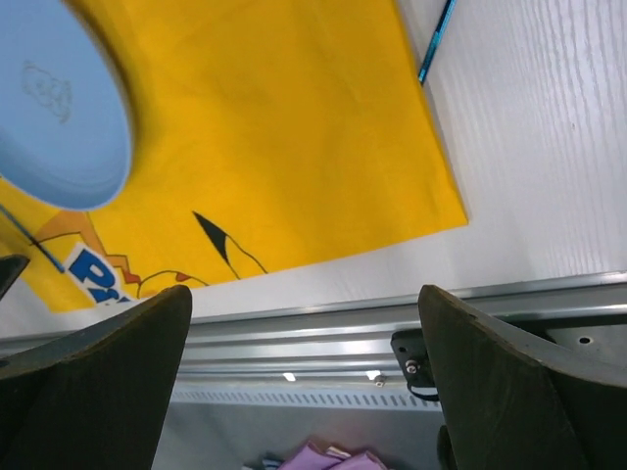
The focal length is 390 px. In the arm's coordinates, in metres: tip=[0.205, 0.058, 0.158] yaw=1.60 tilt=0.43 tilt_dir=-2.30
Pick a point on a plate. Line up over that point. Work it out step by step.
Plate: pixel (66, 132)
Going straight down, the gripper lands at: (372, 159)
Offset right in the picture ≈ -0.267 m
Offset up in the picture ≈ -0.009 m (measured parallel to the ground, though from here the point appears above the landing spot)
Picture right, in the arm's axes = (cos(yaw), sin(yaw)) = (cos(1.60), sin(1.60)) = (-0.029, 1.000)
Picture up, in the arm's axes = (-sin(yaw), cos(yaw)) = (-1.000, -0.029)
Move = offset right × picture right + offset up × picture up = -0.267 × (-0.029, 1.000) + (-0.009) × (-1.000, -0.029) = (0.017, -0.267) m
Target = tip + move = (0.205, 0.058) + (0.017, -0.267) = (0.222, -0.209) m
Length of the move = √(0.017² + (-0.267)²) = 0.268 m
Already lined up (within 0.02 m)? 0.268 ≥ 0.02, so no
